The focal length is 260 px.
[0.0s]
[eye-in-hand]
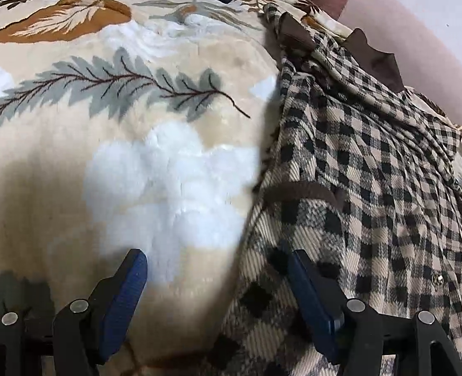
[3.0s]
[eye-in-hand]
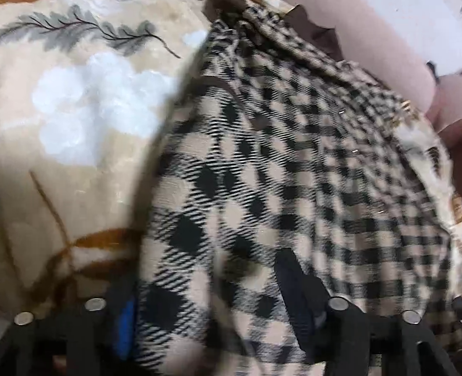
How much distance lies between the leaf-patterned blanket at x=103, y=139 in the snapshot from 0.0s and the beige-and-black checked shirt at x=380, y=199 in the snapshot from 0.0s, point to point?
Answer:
That's roughly 22.4 cm.
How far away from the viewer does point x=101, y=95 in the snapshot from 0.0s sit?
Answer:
The depth is 15.4 cm.
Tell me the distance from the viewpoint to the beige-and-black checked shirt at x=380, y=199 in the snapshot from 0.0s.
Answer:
Looks like 20.4 cm.
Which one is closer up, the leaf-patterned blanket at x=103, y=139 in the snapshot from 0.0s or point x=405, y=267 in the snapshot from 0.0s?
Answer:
It looks like the leaf-patterned blanket at x=103, y=139 in the snapshot from 0.0s is nearer.
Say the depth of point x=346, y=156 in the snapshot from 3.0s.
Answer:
About 25.0 cm.
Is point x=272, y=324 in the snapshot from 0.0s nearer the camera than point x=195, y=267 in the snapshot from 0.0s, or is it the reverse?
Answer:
I'd say point x=272, y=324 in the snapshot from 0.0s.
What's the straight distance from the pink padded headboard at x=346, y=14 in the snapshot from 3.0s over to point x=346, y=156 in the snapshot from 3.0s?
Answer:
The distance is about 59.0 cm.
